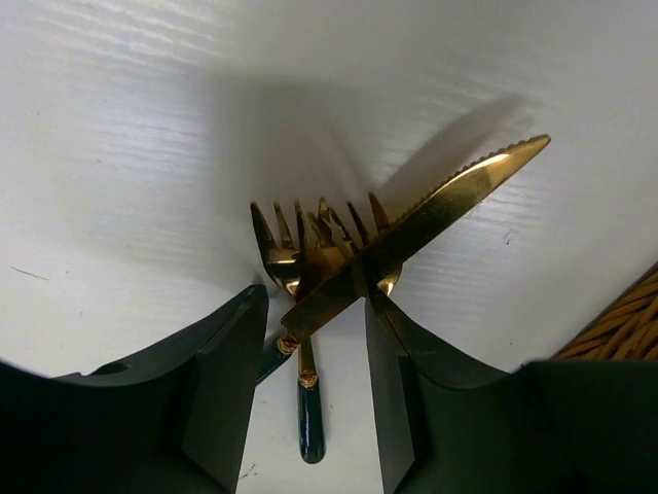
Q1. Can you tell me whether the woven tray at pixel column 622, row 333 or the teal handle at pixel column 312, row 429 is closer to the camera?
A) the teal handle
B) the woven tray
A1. B) the woven tray

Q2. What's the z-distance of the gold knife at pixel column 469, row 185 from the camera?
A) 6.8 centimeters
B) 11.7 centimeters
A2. B) 11.7 centimeters

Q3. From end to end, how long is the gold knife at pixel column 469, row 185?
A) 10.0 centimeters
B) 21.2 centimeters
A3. A) 10.0 centimeters

